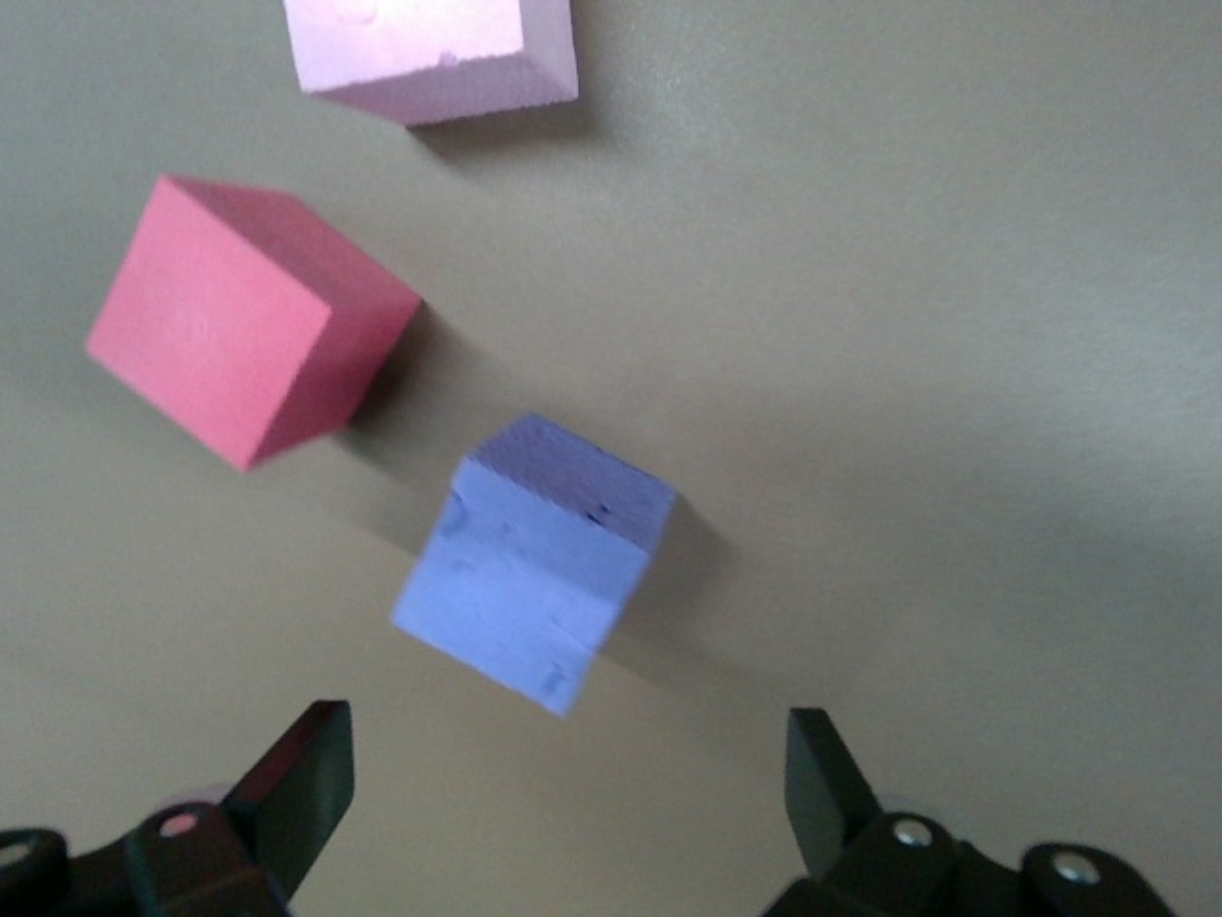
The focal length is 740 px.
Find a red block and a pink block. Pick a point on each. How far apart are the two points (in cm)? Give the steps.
Red block: at (239, 316), depth ≈ 20.5 cm
Pink block: at (430, 46), depth ≈ 17.7 cm
Offset across the image ≈ 8.4 cm
Depth offset = 20.5 − 17.7 = 2.8 cm
Total distance = √(offset across the image² + depth offset²) = √(8.4² + 2.8²) = 8.9 cm
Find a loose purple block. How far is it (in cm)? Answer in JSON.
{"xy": [537, 562], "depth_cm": 20.9}
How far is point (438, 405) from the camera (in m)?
0.27
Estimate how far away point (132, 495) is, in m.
0.30
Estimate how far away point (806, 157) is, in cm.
22.3
